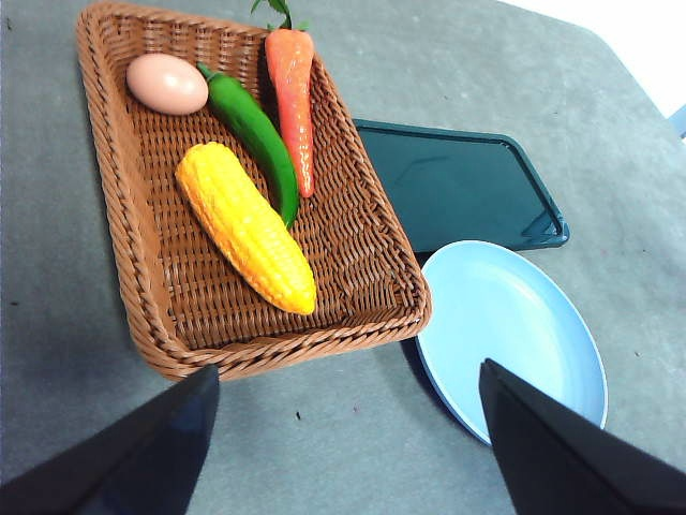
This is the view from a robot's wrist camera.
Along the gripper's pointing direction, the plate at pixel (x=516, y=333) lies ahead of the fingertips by 30 centimeters.
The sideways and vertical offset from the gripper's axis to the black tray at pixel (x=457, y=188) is 12 centimeters to the right and 5 centimeters down.
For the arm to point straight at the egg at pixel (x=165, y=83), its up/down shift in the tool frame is 7 centimeters up.
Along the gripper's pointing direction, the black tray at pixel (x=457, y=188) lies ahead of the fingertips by 43 centimeters.
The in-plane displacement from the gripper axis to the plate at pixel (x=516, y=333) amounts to 15 centimeters to the right and 16 centimeters down.
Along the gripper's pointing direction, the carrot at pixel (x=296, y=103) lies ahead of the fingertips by 32 centimeters.
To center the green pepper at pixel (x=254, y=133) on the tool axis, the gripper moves 8 centimeters to the left and 3 centimeters up.
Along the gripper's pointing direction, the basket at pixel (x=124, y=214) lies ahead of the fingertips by 16 centimeters.
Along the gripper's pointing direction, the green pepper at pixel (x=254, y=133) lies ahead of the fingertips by 30 centimeters.
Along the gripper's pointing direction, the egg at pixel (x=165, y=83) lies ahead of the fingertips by 29 centimeters.
